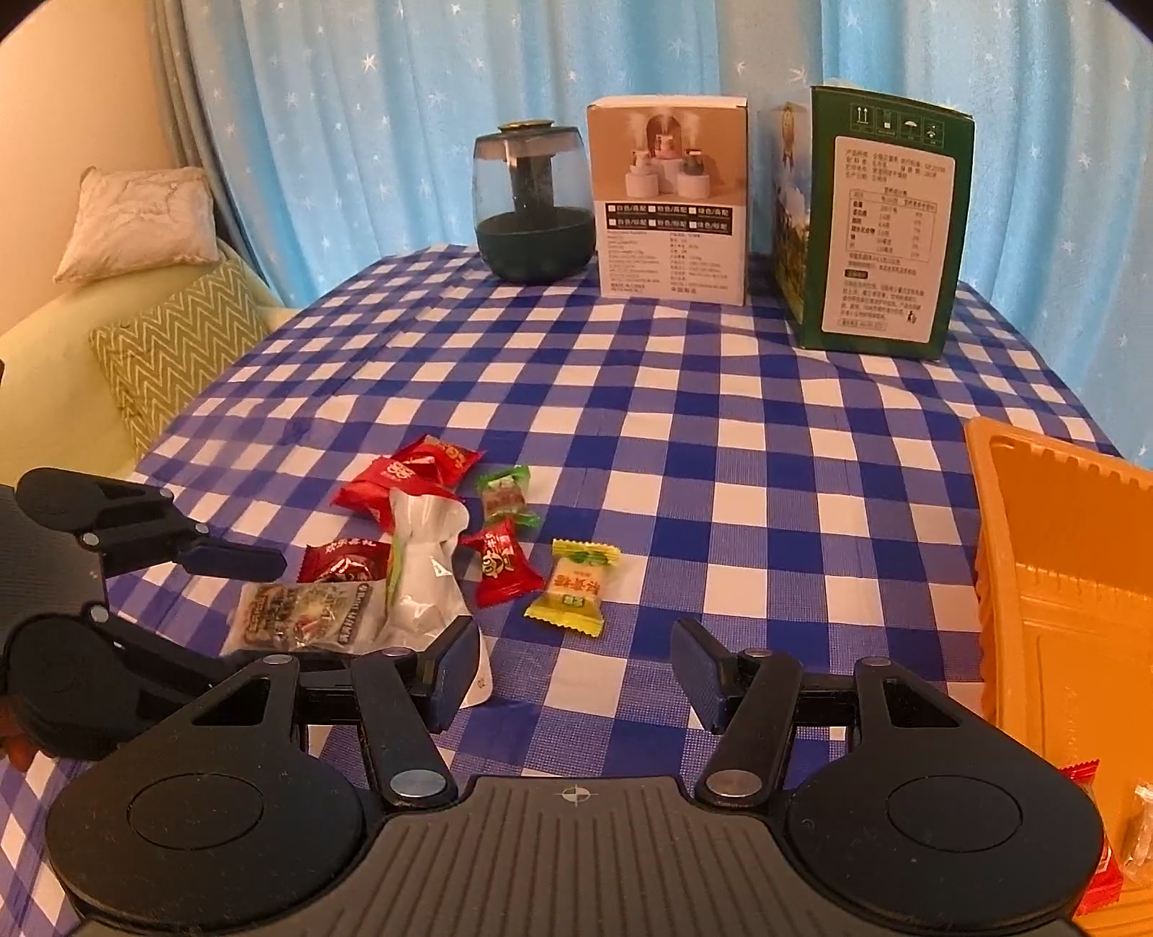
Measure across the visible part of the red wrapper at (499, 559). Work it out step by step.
True size ~ 3.5 cm
Opposite edges: (487, 526), (513, 598)
Apparent size = sqrt((513 - 487)**2 + (598 - 526)**2) = 77 px
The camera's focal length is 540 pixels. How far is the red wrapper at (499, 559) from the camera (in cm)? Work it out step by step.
Depth = focal length * true size / apparent size = 540 * 3.5 / 77 = 24.5 cm
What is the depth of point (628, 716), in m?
0.193
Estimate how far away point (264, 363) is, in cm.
45.8
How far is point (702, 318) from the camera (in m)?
0.429
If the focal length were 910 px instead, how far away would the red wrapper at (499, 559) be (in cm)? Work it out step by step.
Depth = focal length * true size / apparent size = 910 * 3.5 / 77 = 41.4 cm
